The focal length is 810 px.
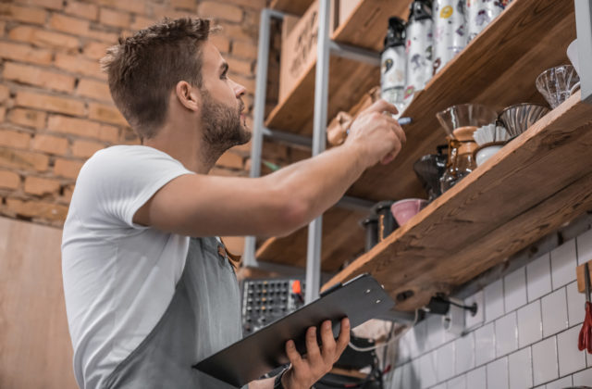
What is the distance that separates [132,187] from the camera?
1.22 metres

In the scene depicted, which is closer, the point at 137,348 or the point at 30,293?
the point at 137,348

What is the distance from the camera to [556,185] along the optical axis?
1.86 m

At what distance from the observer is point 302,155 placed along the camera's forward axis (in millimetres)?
3854

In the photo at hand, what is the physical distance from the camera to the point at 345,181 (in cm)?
126

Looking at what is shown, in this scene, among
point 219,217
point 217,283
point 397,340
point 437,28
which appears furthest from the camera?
point 397,340

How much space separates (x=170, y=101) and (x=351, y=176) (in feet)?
1.43

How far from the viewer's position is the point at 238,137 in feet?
5.24

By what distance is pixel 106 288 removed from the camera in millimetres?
1287

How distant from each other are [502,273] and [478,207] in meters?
0.45

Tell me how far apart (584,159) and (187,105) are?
85 cm

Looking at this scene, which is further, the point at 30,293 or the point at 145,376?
the point at 30,293

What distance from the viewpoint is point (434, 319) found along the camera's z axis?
8.68ft

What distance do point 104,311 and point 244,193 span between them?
1.01ft

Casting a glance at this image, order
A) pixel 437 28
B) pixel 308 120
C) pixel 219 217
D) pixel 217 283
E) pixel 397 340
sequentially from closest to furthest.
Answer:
1. pixel 219 217
2. pixel 217 283
3. pixel 437 28
4. pixel 397 340
5. pixel 308 120

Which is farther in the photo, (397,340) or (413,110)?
(397,340)

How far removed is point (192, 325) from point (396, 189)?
157 cm

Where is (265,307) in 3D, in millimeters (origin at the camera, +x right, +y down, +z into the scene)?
(-110, 416, 2975)

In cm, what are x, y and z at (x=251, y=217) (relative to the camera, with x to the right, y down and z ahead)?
(-7, 3, 117)

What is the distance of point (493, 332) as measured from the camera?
2.32 metres

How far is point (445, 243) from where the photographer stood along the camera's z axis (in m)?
2.19

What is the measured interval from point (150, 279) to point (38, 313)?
211 centimetres

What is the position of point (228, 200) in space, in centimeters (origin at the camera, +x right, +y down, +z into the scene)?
(-10, 1, 117)
